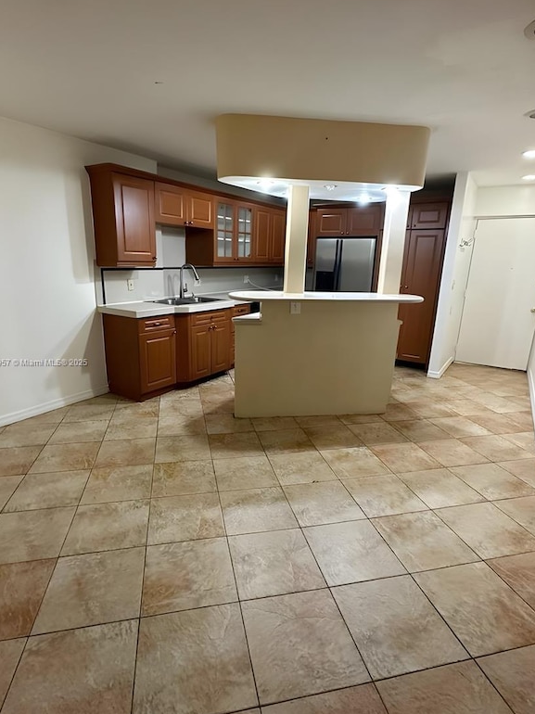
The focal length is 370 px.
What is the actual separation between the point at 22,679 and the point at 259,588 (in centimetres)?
91

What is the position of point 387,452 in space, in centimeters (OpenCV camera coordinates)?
(94, 75, 293)

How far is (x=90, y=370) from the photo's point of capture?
151 inches

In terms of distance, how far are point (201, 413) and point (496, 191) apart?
4.78 meters

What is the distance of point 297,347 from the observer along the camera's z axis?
338 cm

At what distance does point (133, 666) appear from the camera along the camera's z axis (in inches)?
52.7

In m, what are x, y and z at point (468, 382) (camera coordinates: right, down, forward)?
(2.57, 0.33, 4.81)

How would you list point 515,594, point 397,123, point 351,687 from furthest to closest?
point 397,123
point 515,594
point 351,687

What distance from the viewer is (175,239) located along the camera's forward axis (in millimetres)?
4543

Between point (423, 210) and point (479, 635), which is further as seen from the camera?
point (423, 210)

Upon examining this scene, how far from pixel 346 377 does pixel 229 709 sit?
2.66m

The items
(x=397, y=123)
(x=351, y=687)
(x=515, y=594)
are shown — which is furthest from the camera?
(x=397, y=123)

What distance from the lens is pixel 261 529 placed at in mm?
2035

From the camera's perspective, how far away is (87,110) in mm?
2697

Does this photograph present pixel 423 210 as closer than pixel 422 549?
No

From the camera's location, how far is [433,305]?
4888 millimetres

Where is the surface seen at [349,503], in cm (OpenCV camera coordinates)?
(50, 90, 229)

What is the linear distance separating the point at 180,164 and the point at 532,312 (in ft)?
16.1

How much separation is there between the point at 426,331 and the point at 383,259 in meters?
1.87

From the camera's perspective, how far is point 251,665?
1.36 m

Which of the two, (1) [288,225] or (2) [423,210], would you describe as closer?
(1) [288,225]

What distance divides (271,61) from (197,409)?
2.71 metres

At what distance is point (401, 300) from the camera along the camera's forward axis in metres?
3.21
